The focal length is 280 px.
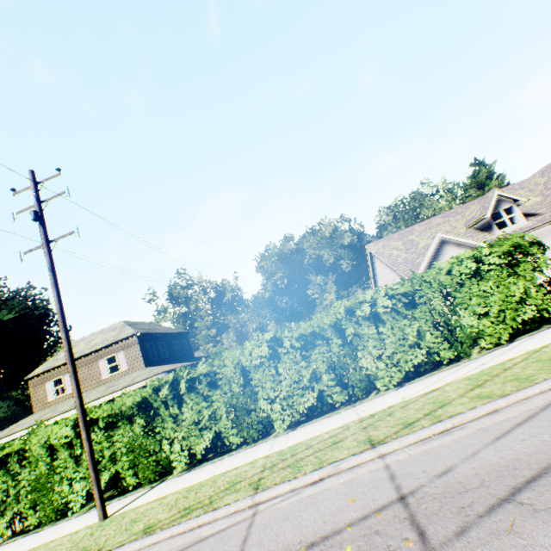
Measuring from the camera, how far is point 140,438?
31.0 feet

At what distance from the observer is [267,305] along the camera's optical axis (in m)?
57.6

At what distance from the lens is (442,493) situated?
154 inches

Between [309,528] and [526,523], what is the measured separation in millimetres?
2854

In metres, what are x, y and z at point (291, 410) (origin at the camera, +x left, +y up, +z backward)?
(-0.54, -4.55, -9.31)

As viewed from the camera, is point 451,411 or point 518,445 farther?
point 451,411

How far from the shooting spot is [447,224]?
23.1 meters

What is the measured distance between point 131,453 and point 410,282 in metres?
11.3

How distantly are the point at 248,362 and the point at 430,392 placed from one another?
551cm

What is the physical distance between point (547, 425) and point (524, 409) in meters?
0.74

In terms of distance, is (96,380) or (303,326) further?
(96,380)

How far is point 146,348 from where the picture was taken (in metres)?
24.0

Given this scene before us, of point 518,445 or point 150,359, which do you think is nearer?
point 518,445

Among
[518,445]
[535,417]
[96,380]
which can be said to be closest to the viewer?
[518,445]

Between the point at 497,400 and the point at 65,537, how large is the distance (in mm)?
11554

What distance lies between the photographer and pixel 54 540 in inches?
306

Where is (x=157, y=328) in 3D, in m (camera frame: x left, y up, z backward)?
(12.19, -5.45, -28.36)

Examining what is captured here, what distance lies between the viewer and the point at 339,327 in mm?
9523

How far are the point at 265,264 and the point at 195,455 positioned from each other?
55.0 meters

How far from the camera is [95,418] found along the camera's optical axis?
9.98 meters

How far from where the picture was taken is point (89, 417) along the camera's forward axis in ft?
32.9

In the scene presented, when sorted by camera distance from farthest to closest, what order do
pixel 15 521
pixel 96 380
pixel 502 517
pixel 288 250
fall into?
pixel 288 250 > pixel 96 380 > pixel 15 521 > pixel 502 517

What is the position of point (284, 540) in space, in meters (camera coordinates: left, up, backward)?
(-0.14, -4.11, -4.28)
